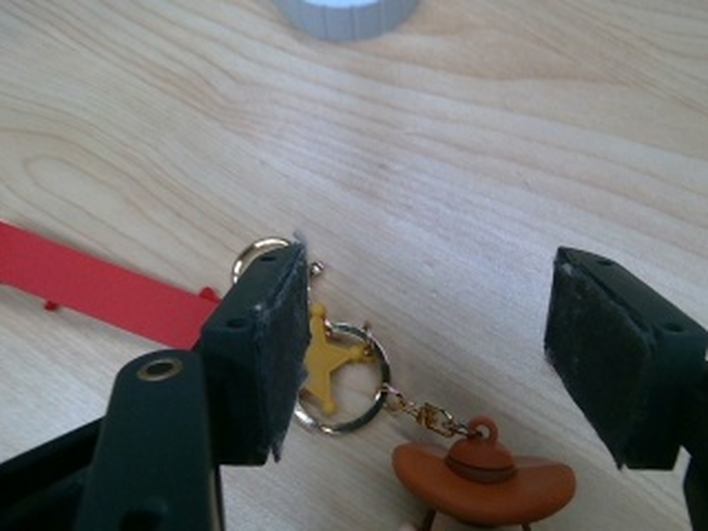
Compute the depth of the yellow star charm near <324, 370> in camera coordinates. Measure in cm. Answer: 13.6
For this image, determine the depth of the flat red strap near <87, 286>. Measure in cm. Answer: 14.5
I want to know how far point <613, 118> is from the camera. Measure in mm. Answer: 159
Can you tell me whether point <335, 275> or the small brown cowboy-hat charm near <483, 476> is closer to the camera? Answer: small brown cowboy-hat charm near <483, 476>
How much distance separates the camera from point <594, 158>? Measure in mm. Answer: 155
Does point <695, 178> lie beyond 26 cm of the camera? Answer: no
